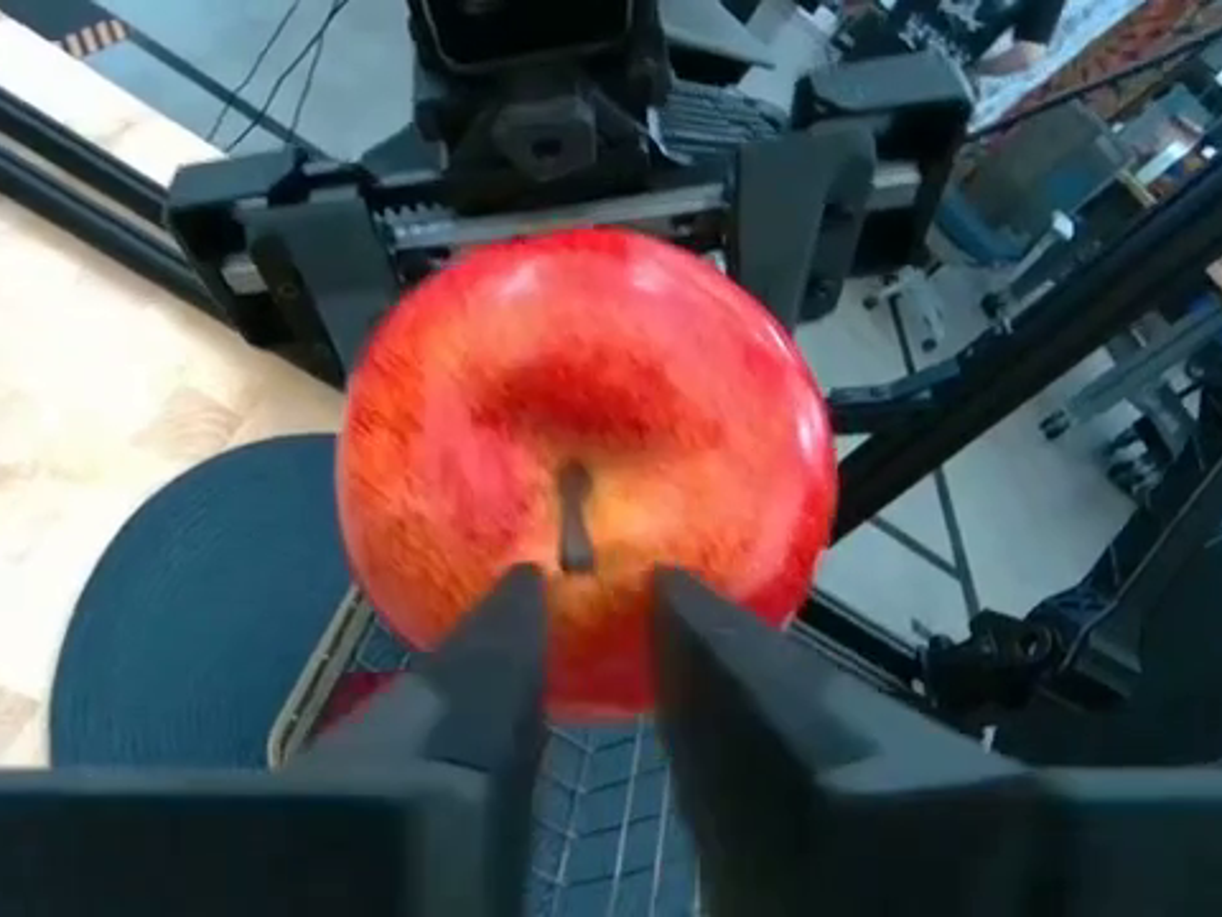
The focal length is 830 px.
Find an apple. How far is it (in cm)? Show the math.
Position in the image: (589, 434)
Endpoints: (372, 599), (786, 334)
Size in pixels = √((786 - 372)² + (599 - 334)²) = 492 px
True size ≈ 6.9 cm
Distance = focal length · true size / size in pixels = 830 · 6.9 / 492 = 11.6 cm
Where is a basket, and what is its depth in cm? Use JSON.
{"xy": [609, 852], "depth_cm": 46.7}
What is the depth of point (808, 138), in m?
0.163
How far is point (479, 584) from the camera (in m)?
0.110
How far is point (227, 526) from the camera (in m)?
0.468
